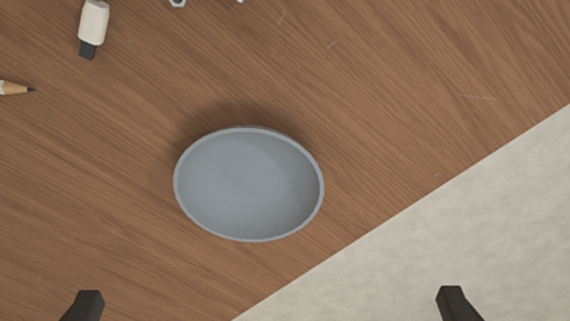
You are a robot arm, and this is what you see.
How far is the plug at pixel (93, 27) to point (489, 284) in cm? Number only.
194.7
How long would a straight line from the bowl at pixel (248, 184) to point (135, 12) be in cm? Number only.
14.2
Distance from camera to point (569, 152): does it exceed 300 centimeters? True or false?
false
